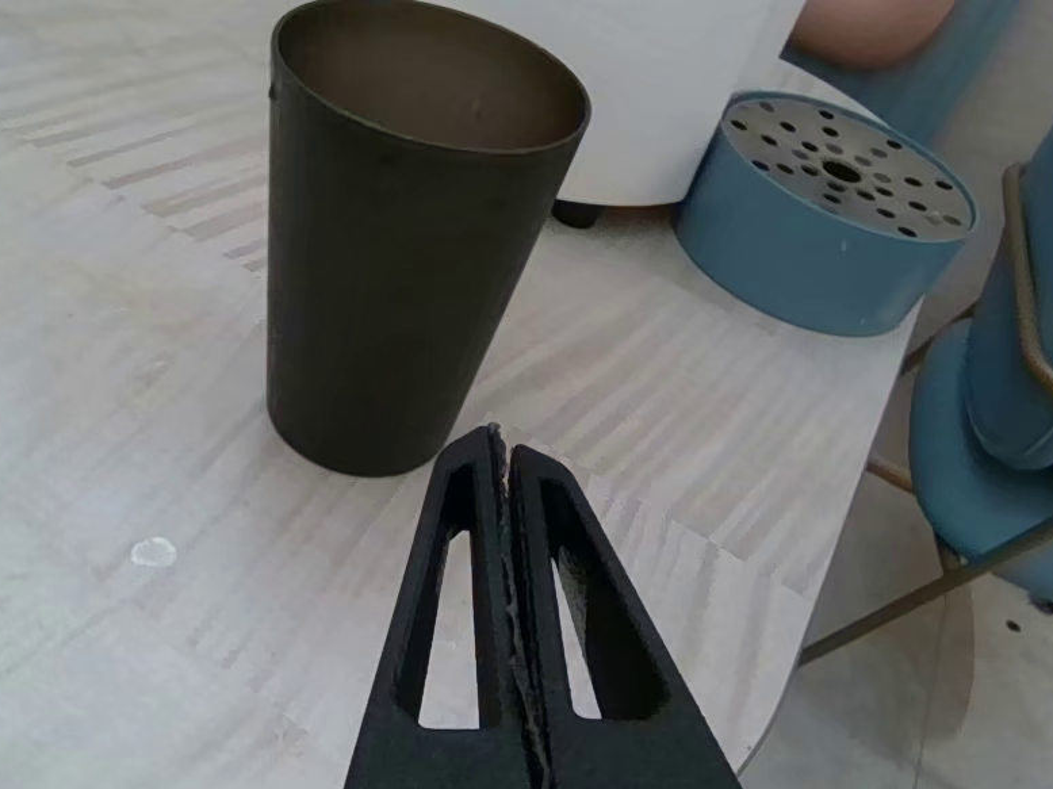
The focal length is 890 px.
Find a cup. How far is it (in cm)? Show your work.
Location: (399, 242)
Endpoints: (268, 237), (536, 240)
Apparent span = √((536 − 268)² + (240 − 237)²) = 268 px
Actual span ≈ 7.1 cm
Distance from the camera = focal length × actual span / apparent span = 890 × 7.1 / 268 = 23.6 cm
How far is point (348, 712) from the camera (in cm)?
23.0
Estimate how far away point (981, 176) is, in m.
1.15
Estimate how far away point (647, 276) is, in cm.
39.5
